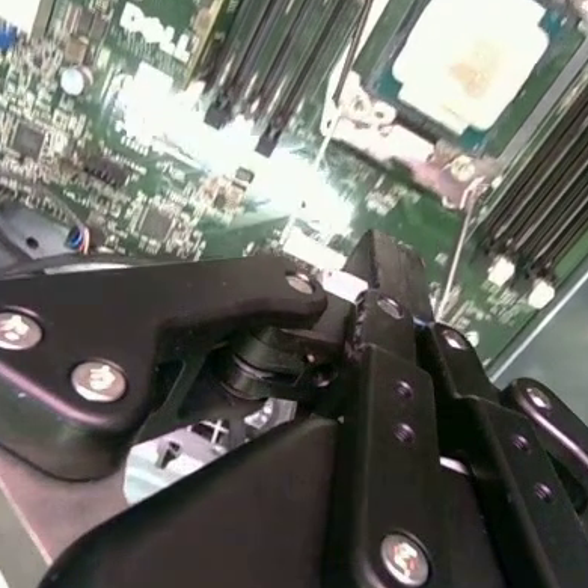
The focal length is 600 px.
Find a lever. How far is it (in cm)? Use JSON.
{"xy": [460, 245], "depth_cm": 25.2}
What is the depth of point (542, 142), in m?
0.229
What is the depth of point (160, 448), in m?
0.207
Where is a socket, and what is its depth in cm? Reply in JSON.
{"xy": [428, 154], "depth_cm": 22.7}
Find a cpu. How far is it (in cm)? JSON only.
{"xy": [472, 49], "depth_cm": 20.6}
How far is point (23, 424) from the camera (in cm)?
6.7
